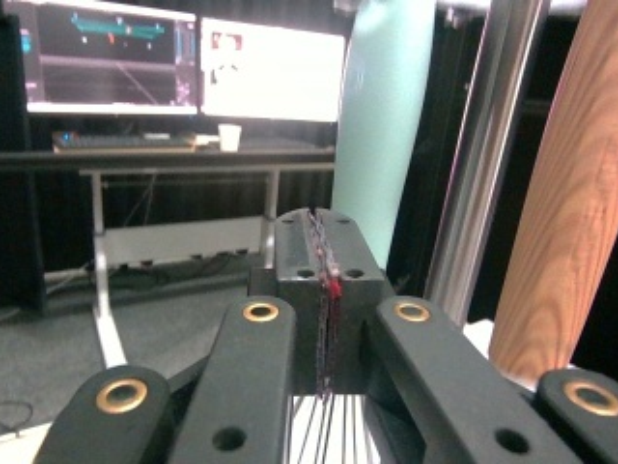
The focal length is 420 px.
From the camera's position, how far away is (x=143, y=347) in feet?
4.97

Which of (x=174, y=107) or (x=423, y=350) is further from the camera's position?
(x=174, y=107)

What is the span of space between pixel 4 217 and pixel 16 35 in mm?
625

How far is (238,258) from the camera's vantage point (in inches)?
92.93

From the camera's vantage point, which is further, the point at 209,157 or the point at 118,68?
the point at 118,68

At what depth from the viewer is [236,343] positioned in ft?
0.21

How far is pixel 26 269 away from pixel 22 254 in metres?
0.06

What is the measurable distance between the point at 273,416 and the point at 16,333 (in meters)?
1.87

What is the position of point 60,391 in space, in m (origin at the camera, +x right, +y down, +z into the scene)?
(-0.800, 0.515, 1.279)

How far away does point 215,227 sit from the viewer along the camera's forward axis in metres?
1.76

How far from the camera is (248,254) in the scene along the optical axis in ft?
7.77

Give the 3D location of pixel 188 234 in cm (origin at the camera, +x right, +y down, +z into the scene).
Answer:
(-50.2, 1.2, 170.4)

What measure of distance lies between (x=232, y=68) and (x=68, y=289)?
48.92 inches

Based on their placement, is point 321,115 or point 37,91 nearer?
point 37,91

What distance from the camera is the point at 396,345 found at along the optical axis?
6.8cm

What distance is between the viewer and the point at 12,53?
3.849 feet

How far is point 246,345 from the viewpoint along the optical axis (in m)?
0.06

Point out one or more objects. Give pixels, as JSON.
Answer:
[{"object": "wooden handle", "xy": [588, 194]}]
